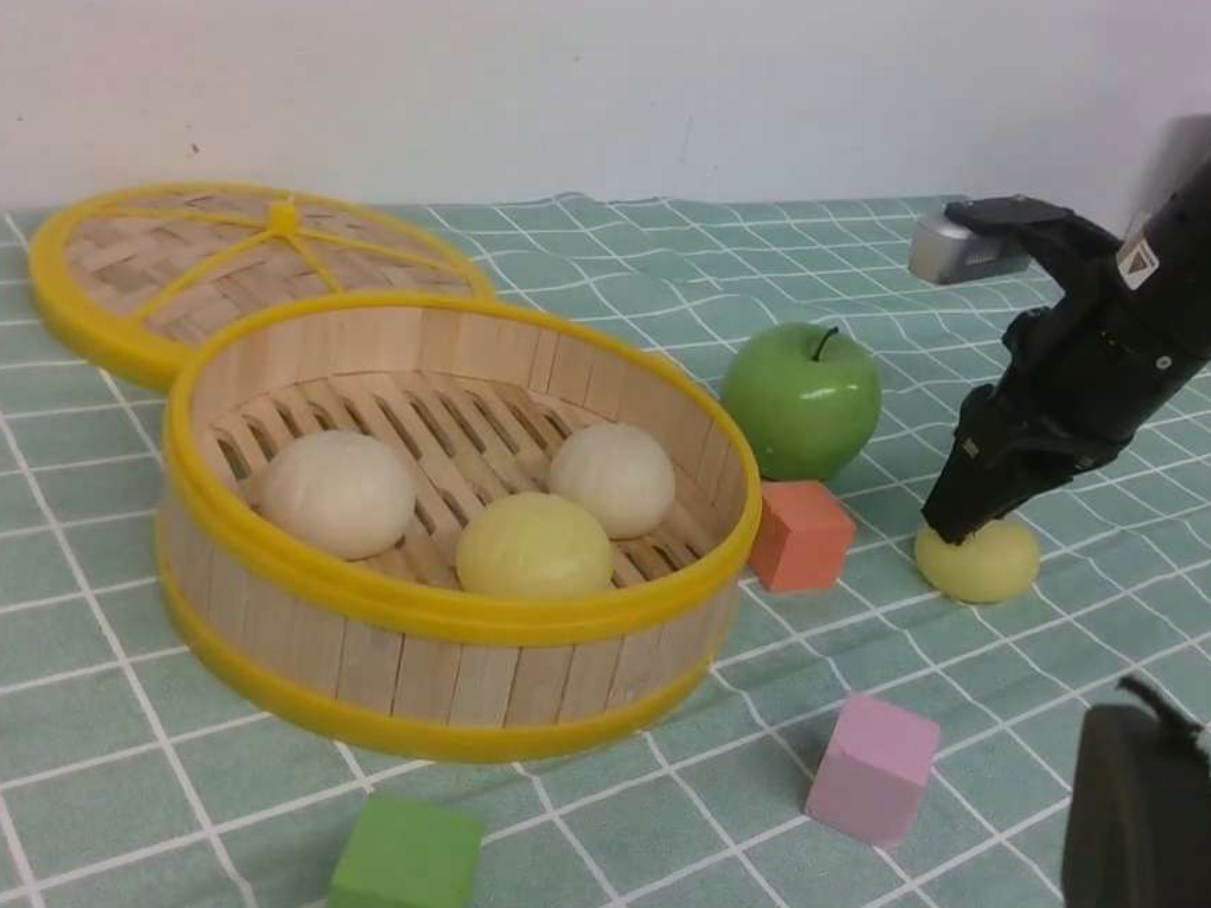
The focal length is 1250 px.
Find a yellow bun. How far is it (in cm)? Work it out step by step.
Position in the image: (979, 572)
Endpoints: (916, 566), (1039, 558)
Apparent span = √((1039 − 916)² + (566 − 558)²) = 123 px
True span ≈ 5.5 cm
Distance from the camera = focal length × true span ÷ apparent span = 1250 × 5.5 ÷ 123 = 55.9 cm
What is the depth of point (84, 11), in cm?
64.3
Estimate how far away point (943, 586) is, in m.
0.56
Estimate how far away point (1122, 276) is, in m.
0.49
